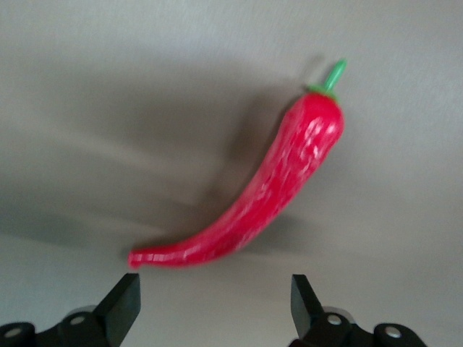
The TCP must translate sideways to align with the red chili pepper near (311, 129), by 0.049 m right.
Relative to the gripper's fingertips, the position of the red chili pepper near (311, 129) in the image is higher.
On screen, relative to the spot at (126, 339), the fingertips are higher.
